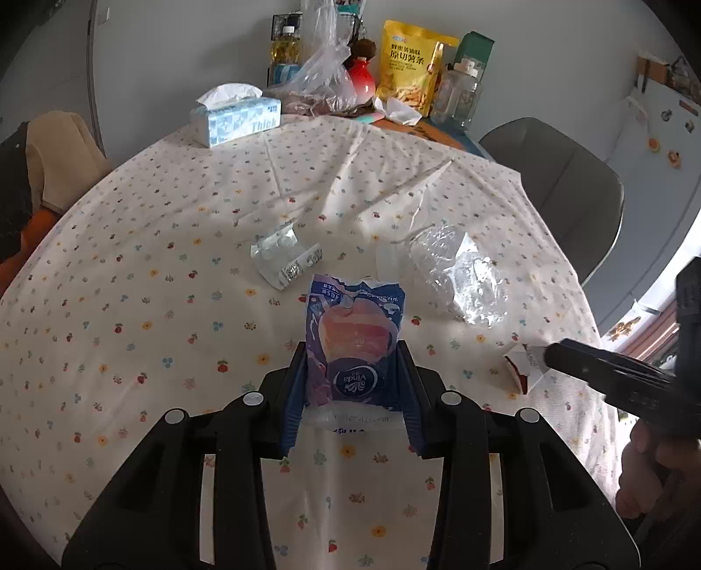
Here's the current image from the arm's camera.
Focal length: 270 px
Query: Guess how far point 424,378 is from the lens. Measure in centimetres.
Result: 8.8
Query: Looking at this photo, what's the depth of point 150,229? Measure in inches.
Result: 8.0
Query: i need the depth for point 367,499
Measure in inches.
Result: 4.1
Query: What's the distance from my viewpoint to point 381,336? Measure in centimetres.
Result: 11.3
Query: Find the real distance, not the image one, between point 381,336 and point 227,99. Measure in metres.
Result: 0.444
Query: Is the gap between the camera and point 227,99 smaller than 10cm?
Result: No.
